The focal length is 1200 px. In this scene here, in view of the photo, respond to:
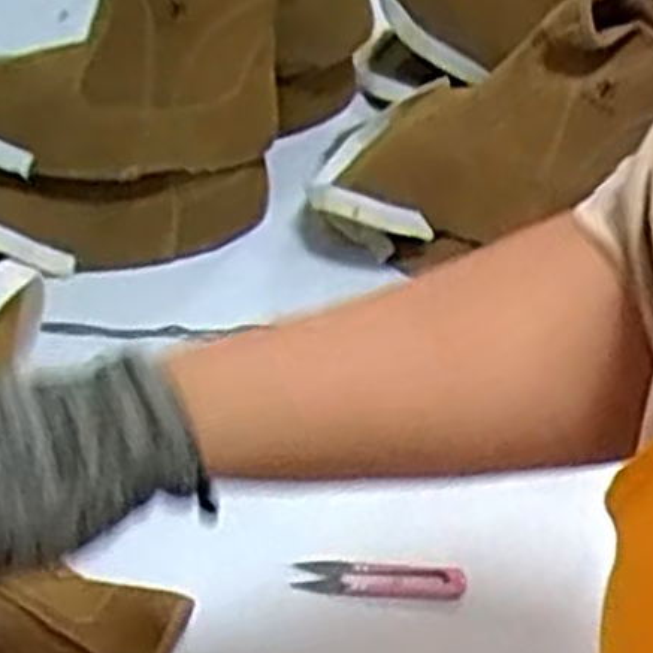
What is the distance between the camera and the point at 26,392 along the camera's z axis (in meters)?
0.390

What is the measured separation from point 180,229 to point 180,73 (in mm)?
139

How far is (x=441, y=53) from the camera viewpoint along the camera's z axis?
108.1 centimetres

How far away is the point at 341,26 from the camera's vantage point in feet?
3.440

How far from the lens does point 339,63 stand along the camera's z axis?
1.064m

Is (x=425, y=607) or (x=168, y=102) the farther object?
(x=168, y=102)

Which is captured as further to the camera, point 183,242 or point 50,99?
point 183,242

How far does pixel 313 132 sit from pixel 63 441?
69.9cm

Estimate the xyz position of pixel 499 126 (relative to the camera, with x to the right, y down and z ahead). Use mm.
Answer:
(124, -142, 865)

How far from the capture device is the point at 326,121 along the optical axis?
1.060 metres

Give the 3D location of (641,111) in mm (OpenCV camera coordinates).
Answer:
(217, -148, 833)

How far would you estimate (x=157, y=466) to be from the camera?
0.385 meters

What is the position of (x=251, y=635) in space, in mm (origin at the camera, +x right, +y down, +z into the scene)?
(-43, 178, 683)

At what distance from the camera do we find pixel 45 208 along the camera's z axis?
0.915m

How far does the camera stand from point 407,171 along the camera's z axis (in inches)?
34.48

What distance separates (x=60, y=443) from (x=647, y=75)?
58.0 centimetres

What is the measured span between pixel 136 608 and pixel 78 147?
387 millimetres

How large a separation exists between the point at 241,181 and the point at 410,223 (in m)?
0.144

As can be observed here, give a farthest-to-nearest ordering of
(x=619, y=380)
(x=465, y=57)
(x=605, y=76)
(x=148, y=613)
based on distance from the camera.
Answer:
(x=465, y=57), (x=605, y=76), (x=148, y=613), (x=619, y=380)

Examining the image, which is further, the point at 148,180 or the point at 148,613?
the point at 148,180

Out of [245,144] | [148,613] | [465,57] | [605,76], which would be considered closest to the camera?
[148,613]

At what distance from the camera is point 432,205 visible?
34.71 inches

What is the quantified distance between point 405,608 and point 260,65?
433mm
